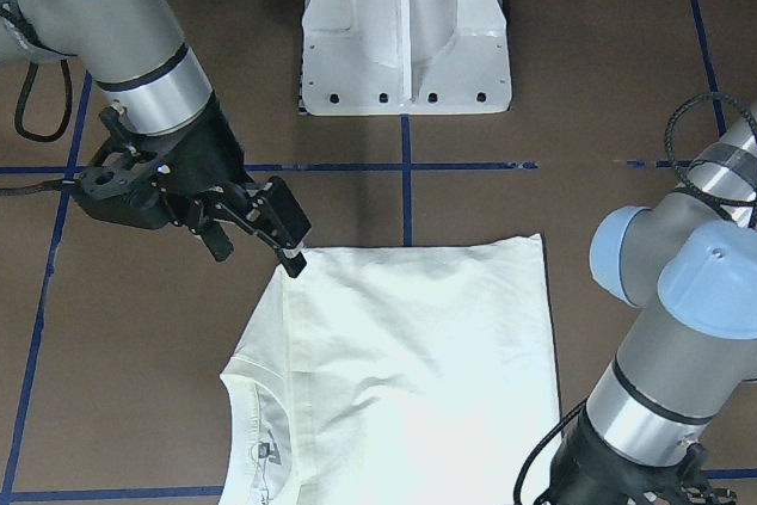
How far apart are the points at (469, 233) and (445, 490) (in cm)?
31.4
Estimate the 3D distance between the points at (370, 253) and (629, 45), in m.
0.48
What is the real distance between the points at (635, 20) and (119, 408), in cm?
82.8
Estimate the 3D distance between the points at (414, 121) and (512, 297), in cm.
28.3
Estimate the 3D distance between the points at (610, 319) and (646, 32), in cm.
45.6
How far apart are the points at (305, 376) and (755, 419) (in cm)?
48.3
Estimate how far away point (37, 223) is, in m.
0.94
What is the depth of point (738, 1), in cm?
114.1
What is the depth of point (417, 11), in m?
0.95
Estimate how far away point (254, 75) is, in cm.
105.3
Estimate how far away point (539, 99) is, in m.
1.06
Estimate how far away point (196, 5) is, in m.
1.09
